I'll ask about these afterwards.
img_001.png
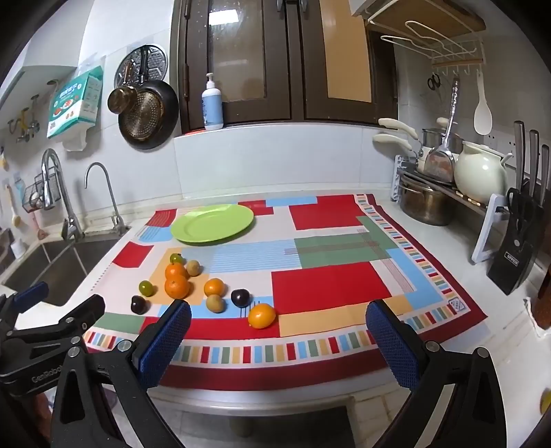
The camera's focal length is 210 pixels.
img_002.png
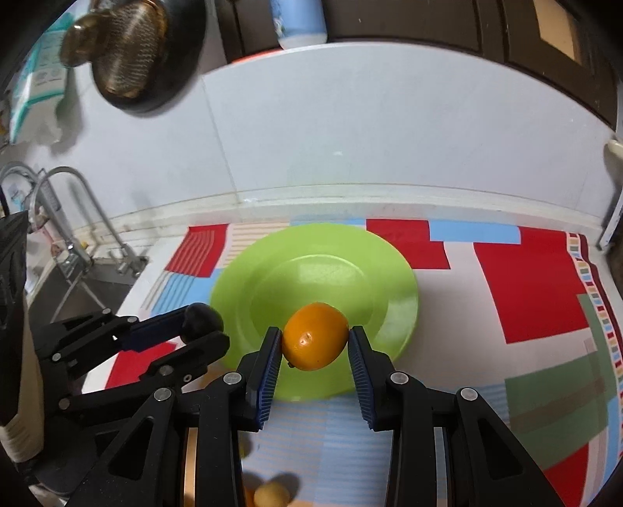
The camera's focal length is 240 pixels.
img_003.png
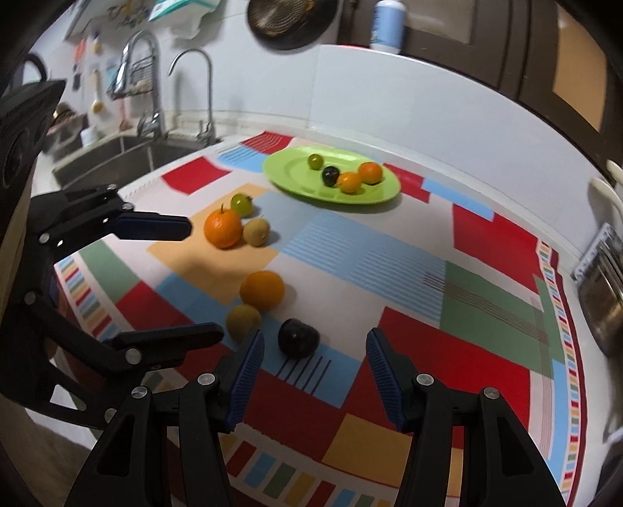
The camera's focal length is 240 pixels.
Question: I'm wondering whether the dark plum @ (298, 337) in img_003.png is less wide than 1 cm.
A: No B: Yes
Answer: A

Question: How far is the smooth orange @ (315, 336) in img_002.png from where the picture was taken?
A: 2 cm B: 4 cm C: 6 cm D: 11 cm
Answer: D

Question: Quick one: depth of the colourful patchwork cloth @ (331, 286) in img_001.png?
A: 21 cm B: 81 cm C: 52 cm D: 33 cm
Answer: D

